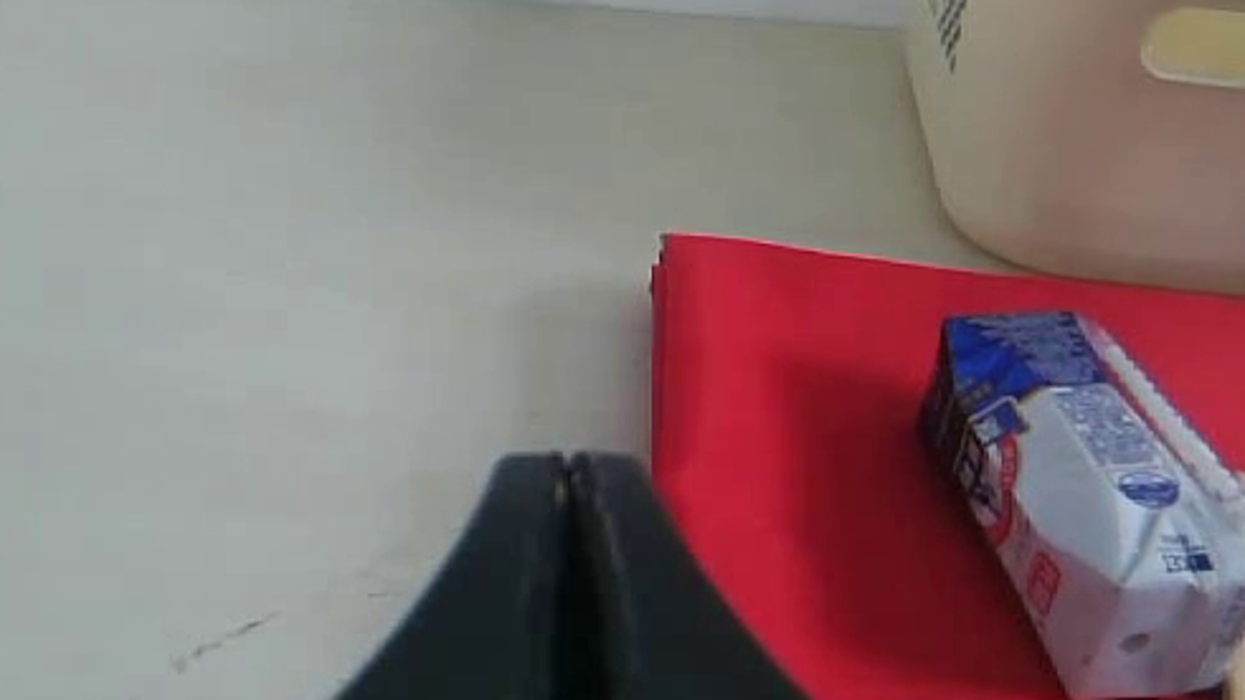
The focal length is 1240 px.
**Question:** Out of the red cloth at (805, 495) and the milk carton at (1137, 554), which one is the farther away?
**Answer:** red cloth

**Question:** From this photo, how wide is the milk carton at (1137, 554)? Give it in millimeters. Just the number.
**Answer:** 59

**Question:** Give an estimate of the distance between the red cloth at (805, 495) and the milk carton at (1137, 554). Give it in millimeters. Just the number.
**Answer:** 94

